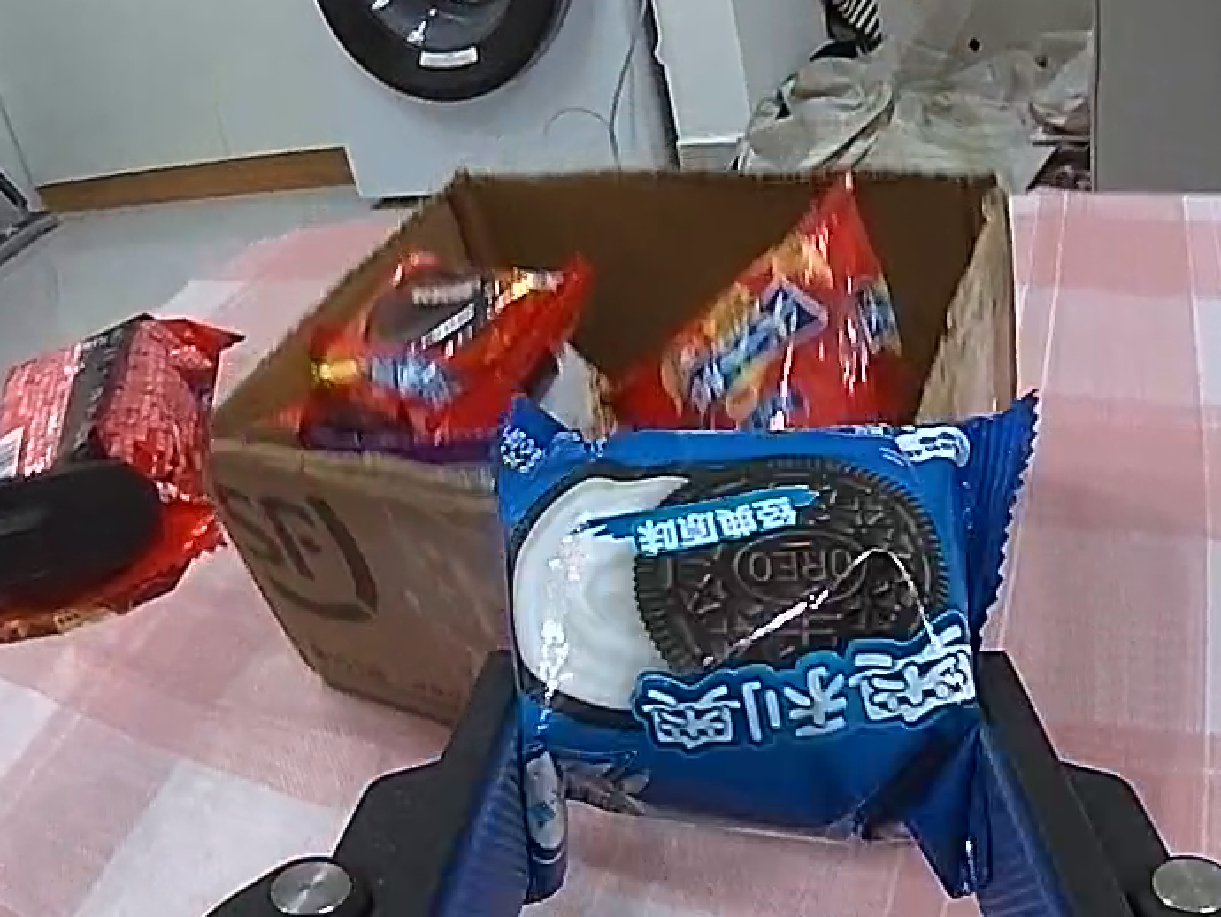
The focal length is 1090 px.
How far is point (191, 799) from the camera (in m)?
0.31
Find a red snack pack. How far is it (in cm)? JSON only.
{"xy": [798, 347], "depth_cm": 25.9}
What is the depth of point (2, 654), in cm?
38.8
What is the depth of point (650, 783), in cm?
10.7
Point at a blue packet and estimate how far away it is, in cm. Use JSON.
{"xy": [740, 618], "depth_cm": 11.0}
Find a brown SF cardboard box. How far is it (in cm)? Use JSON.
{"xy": [376, 563], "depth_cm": 28.3}
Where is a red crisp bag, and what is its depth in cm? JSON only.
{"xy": [425, 370], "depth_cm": 28.4}
